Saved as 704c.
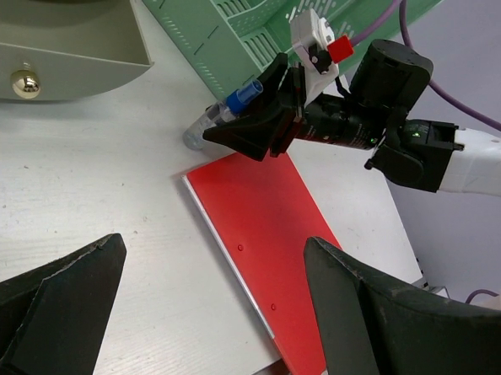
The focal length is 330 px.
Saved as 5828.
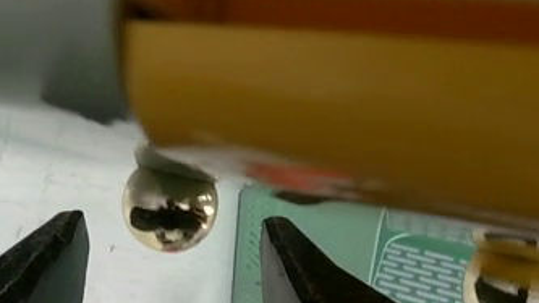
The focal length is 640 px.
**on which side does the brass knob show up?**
right

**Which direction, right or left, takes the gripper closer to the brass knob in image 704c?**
left

